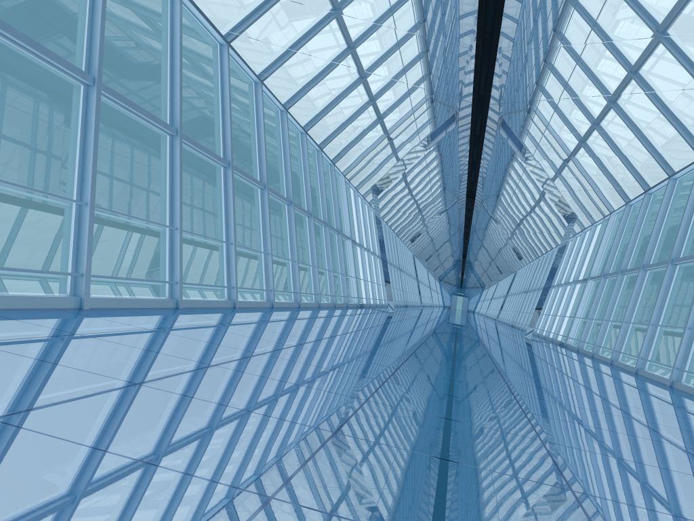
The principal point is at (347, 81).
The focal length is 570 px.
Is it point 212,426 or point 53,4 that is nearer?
point 212,426

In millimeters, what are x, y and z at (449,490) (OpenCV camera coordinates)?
(371, 1477, 2073)

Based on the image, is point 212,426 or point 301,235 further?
point 301,235

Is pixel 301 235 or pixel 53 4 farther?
pixel 53 4

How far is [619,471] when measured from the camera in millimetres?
2851

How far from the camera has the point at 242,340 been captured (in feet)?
17.0

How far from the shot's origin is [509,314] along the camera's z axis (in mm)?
36725

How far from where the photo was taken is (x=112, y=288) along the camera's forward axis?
111 ft

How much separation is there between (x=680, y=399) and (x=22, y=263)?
4127 cm

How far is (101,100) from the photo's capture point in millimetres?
41998

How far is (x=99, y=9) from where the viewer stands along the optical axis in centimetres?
660

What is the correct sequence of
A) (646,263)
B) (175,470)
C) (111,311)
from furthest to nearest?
(646,263) > (111,311) > (175,470)

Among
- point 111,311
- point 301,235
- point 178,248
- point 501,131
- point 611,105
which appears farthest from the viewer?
point 301,235

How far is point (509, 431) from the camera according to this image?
334 cm

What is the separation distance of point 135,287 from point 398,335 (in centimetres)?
2738

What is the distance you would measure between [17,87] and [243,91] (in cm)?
2031

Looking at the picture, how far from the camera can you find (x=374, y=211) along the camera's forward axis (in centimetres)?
2163

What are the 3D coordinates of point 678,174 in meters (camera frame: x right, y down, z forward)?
(7.91, 2.22, 13.71)

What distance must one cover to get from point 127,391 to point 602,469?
232 centimetres

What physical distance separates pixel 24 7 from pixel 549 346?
154 ft

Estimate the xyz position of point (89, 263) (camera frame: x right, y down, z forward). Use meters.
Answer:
(-2.48, 1.75, 5.54)

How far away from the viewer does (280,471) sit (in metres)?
1.95

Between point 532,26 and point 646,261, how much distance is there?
10090 mm
